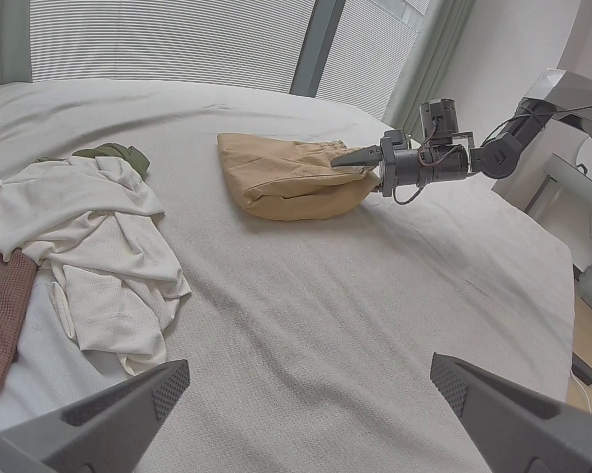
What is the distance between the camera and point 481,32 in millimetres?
1287

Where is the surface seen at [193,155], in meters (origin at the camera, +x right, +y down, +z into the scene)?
(-0.179, -0.141, 0.423)

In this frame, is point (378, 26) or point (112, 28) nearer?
point (112, 28)

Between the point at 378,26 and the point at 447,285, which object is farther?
the point at 378,26

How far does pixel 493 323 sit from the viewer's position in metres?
0.297

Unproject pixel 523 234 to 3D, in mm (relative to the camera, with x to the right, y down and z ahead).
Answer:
(701, -6, 631)

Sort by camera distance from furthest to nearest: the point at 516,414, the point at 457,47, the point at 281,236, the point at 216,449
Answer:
the point at 457,47, the point at 281,236, the point at 216,449, the point at 516,414

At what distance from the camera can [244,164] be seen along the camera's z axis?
36.6cm

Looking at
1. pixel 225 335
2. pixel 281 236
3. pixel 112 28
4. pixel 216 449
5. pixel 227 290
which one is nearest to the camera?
pixel 216 449

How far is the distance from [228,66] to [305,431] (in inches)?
54.78

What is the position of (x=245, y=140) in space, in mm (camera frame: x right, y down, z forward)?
(-97, -182, 469)

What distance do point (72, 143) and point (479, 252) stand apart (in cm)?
77.1

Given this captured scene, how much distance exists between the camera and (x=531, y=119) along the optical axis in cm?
27.0

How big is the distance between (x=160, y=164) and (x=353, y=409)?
410mm

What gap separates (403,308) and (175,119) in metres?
0.584

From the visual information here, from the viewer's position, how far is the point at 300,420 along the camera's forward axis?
0.167 m

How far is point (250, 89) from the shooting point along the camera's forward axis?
107.7 cm

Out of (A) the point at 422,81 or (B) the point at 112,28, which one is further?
(A) the point at 422,81

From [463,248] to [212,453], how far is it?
19.24 inches

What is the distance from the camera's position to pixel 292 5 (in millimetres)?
1047

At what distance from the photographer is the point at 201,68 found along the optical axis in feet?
3.385

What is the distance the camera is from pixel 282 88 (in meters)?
1.346

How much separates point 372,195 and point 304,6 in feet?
4.221
